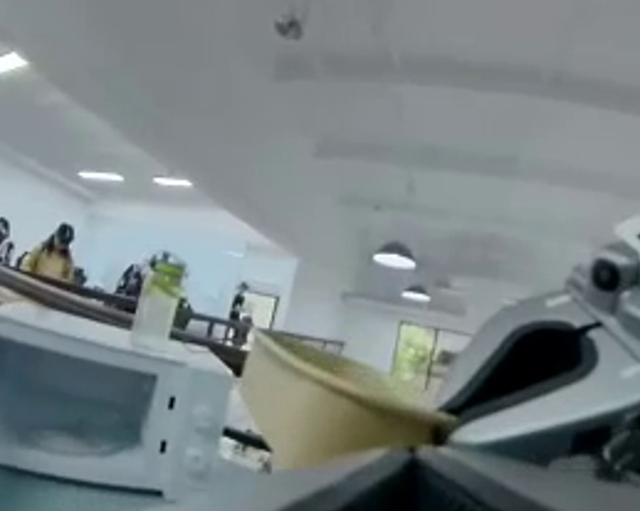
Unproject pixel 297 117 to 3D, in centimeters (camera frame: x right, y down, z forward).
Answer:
(-32.5, -181.6, 479.0)

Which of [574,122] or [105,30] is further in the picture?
[574,122]

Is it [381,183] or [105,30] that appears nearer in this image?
[105,30]

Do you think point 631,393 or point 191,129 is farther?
point 191,129

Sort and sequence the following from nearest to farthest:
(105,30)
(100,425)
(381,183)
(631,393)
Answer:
1. (631,393)
2. (100,425)
3. (105,30)
4. (381,183)

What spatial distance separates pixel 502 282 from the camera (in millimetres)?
6754

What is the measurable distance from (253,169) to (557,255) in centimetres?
530.7

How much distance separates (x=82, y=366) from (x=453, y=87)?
3.938 metres

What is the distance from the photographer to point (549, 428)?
0.127m

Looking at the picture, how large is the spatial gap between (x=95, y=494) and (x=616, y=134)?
490.2cm

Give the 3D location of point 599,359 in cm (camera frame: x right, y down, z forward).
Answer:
(12.9, 5.0, 14.0)

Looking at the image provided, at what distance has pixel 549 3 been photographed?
7.400ft

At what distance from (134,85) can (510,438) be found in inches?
130.97

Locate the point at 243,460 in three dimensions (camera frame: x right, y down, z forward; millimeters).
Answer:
(-222, 549, 940)

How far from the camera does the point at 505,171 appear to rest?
4.431 meters

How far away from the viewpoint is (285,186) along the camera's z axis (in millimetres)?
5163

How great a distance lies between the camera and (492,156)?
442.9 cm

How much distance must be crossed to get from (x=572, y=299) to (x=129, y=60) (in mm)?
3285

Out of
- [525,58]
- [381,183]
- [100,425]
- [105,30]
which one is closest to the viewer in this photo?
[100,425]

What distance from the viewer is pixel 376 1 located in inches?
112.03

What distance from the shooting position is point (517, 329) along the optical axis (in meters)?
0.180

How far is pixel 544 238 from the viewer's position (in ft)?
18.098

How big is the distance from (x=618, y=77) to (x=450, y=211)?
3.349 m
